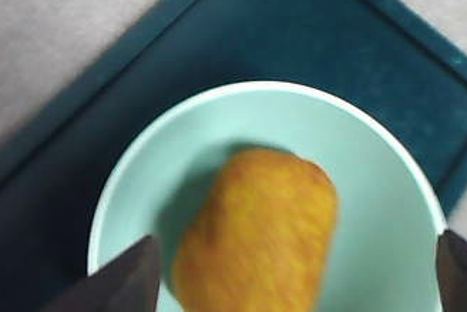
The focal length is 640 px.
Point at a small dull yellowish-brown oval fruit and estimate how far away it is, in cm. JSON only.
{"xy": [258, 245], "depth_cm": 22.4}
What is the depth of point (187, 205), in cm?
27.0
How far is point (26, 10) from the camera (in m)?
0.29
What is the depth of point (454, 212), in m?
0.30
